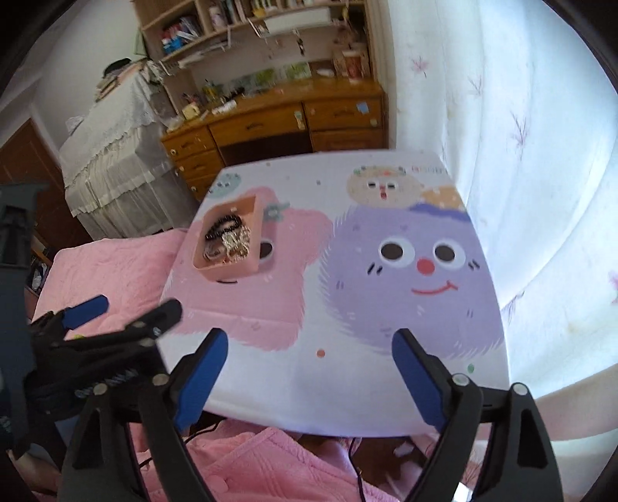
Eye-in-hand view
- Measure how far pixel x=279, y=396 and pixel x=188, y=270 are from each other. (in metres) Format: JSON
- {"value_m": 0.337}
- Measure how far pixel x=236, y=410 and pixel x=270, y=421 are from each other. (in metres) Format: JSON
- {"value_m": 0.058}
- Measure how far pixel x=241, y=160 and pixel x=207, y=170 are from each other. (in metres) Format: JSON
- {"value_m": 0.206}
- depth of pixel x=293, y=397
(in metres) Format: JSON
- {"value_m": 0.304}
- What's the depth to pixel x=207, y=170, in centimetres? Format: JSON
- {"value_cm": 120.0}
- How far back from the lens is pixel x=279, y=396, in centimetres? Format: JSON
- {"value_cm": 30.8}
